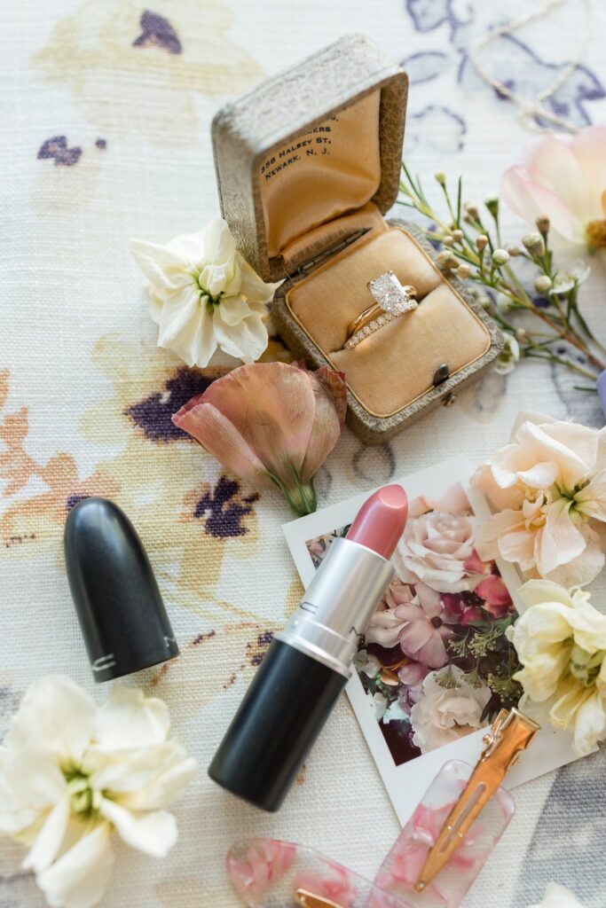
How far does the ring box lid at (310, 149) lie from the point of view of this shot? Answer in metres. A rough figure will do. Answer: approximately 0.28 m
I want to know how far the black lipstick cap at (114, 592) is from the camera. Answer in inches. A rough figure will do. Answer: approximately 10 in
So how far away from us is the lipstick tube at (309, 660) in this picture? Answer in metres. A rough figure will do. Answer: approximately 0.26 m
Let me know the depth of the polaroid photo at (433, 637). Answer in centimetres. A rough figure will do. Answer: approximately 29 cm
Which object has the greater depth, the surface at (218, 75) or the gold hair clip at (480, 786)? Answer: the surface at (218, 75)
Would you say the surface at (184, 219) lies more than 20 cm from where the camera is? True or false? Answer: true
